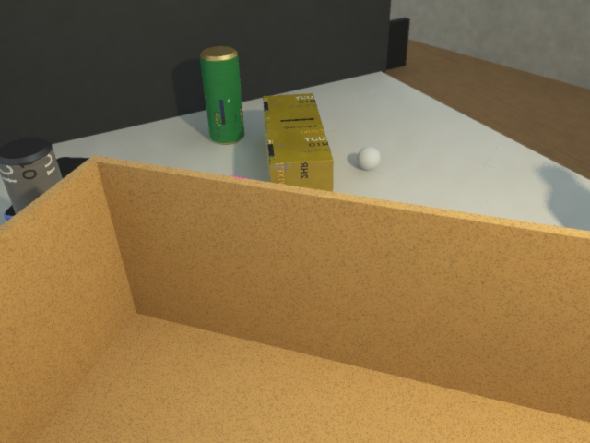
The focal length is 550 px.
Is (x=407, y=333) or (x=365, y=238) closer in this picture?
(x=365, y=238)

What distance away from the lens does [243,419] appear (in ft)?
1.41

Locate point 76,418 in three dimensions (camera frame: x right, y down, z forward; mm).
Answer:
(-174, 156, 434)

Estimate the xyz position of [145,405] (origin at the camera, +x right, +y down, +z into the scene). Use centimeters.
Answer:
(-12.1, 14.9, 44.3)

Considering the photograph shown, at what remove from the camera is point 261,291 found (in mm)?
456

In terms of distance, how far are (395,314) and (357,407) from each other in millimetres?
83

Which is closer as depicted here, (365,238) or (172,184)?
(365,238)

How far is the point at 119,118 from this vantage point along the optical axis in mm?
868

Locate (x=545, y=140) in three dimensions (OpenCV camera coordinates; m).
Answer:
(1.227, -0.395, 2.679)

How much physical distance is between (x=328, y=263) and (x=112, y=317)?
0.21 metres

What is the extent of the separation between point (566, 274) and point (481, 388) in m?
0.13

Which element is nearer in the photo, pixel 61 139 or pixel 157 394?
pixel 157 394

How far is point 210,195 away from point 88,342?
173mm

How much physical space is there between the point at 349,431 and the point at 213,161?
0.47 meters

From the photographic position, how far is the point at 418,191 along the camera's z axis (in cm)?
70.2

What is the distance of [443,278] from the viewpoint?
38.8 centimetres

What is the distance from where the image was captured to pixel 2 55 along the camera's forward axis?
0.75 meters

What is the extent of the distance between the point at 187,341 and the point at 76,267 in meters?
0.12

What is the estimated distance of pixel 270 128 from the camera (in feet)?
2.33

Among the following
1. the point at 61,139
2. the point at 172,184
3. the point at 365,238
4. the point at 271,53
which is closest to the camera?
the point at 365,238

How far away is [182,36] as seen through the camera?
2.785ft

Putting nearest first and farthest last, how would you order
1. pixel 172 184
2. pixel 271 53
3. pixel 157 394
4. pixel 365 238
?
pixel 365 238 < pixel 172 184 < pixel 157 394 < pixel 271 53

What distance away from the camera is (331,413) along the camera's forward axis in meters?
0.43
